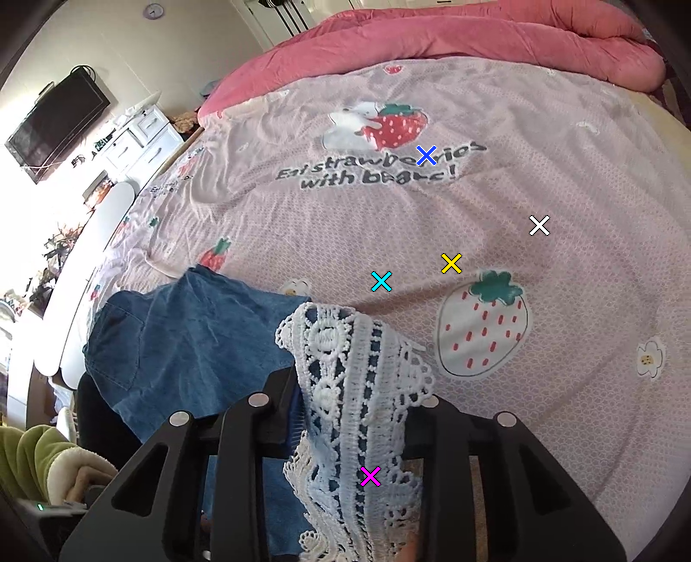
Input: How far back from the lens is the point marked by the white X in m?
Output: 0.151 metres
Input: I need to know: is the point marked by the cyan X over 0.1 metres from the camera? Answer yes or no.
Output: Yes
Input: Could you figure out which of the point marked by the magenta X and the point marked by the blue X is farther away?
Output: The point marked by the blue X
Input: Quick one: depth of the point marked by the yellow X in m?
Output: 0.169 metres
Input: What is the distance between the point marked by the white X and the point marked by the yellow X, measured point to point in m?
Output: 0.078 metres
